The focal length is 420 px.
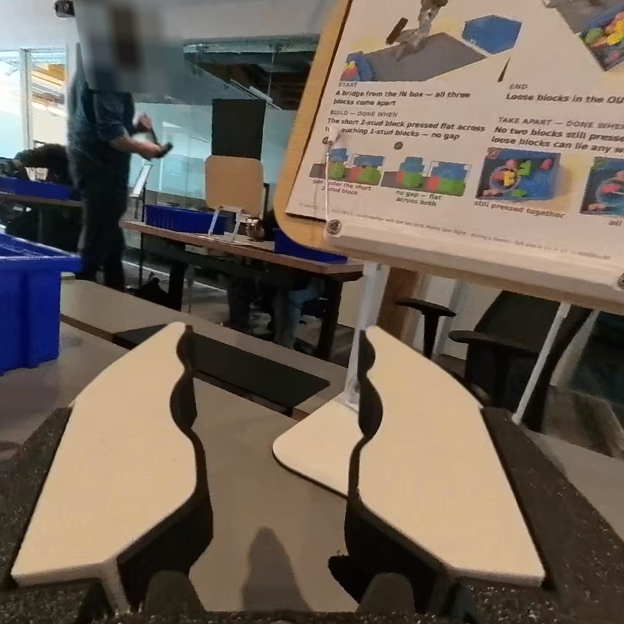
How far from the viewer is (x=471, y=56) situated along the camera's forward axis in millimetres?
341

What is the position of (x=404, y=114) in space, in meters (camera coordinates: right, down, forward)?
(0.067, -0.146, 0.352)

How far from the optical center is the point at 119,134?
227.9cm

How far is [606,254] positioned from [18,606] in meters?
0.331

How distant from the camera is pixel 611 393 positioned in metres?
3.359

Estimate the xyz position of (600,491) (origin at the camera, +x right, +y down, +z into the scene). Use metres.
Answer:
(0.234, 0.152, 0.350)

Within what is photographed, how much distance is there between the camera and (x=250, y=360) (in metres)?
0.492

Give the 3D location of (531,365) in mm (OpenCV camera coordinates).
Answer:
(616, 169, 1242)

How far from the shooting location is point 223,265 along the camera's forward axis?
2007 mm

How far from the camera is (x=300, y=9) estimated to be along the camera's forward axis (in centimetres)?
400.6

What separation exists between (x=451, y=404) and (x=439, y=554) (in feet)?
0.124

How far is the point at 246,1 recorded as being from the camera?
13.861ft

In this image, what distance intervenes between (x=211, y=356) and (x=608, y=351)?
12.754 ft

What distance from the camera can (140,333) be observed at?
1.666ft

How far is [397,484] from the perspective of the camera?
0.235 feet
